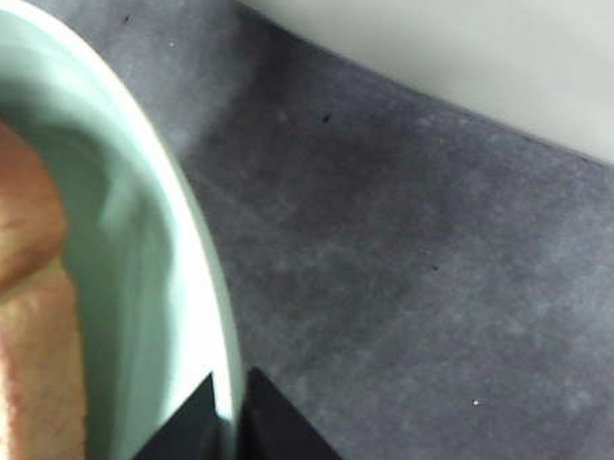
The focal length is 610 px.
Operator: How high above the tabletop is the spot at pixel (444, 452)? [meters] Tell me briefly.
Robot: It's 0.000 meters up.
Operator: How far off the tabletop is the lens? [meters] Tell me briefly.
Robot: The camera is at 0.227 meters.
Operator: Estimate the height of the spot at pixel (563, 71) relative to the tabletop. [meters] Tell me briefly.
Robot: Its height is 0.065 meters.
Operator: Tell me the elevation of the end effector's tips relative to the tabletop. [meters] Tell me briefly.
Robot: The tips are 0.113 meters up.
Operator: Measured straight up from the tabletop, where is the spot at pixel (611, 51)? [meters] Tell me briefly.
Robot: It's 0.080 meters up.
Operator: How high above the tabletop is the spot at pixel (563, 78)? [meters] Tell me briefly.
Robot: Its height is 0.062 meters.
